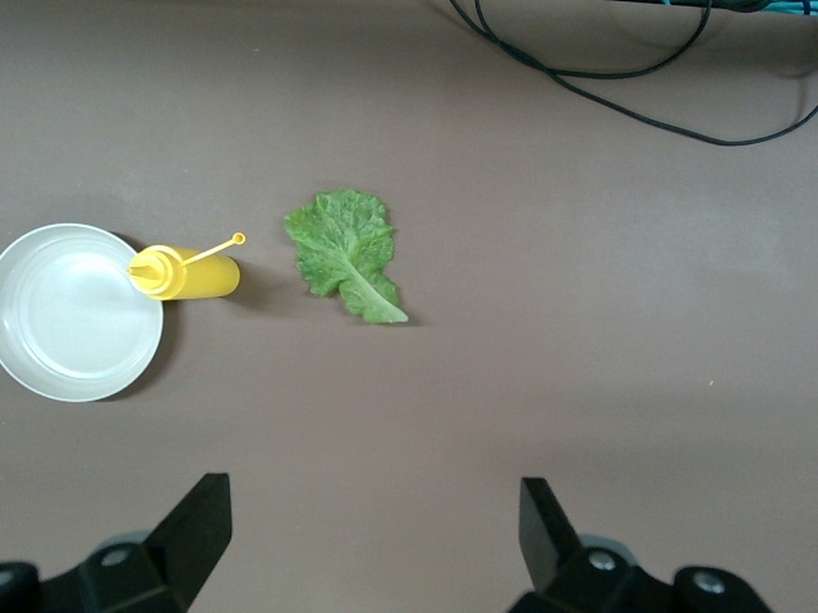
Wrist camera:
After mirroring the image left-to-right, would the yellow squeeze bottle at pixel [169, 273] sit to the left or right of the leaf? right
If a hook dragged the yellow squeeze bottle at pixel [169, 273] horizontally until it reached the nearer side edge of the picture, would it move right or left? left
